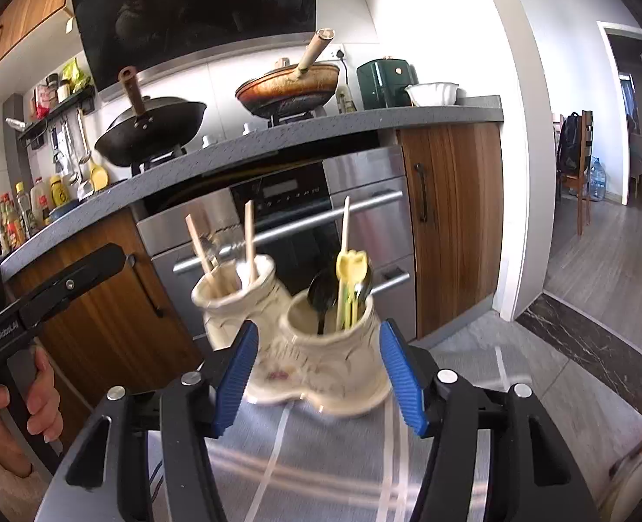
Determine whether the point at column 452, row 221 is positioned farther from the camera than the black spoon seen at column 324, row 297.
Yes
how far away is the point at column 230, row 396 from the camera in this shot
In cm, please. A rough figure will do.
Approx. 8 cm
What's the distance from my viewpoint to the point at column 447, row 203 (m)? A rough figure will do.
Approx. 0.66 m
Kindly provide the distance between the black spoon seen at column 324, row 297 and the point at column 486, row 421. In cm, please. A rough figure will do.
Approx. 19 cm
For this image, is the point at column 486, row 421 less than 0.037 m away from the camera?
No
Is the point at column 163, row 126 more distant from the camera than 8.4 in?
Yes
